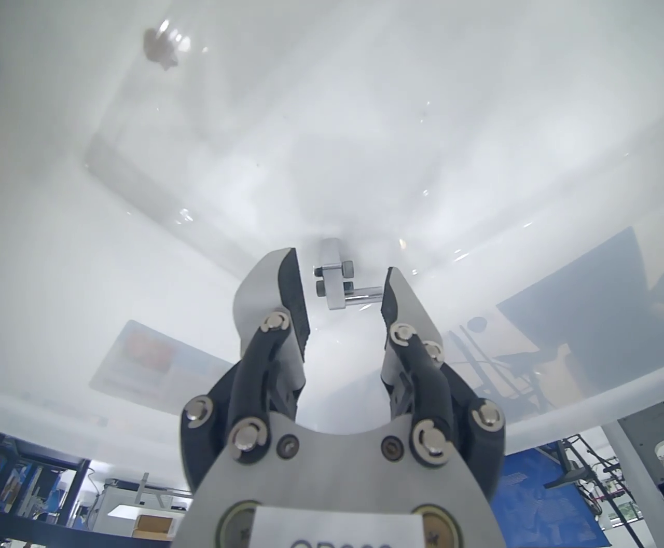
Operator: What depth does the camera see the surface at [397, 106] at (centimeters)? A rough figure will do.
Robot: Roughly 11 cm from the viewpoint.
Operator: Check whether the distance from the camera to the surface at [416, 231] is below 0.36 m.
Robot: Yes.
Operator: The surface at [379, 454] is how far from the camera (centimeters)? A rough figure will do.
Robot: Estimated at 6 cm.
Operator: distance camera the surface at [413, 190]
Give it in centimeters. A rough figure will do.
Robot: It's 14 cm away.
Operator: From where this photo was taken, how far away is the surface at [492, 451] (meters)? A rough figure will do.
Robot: The depth is 0.06 m.
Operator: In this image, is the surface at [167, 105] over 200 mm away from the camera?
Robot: No.
